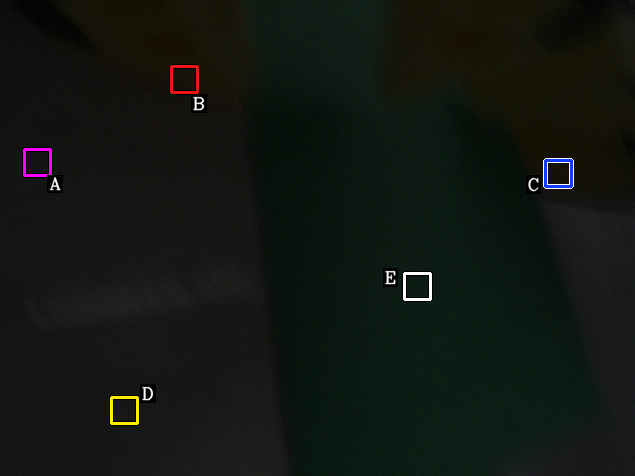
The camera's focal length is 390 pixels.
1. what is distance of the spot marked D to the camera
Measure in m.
0.063
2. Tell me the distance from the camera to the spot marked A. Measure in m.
0.062
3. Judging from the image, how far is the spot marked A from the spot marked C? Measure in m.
0.144
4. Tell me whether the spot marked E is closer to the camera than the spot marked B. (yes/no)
no
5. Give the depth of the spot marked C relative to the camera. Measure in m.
0.130
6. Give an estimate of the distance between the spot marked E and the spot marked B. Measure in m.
0.075
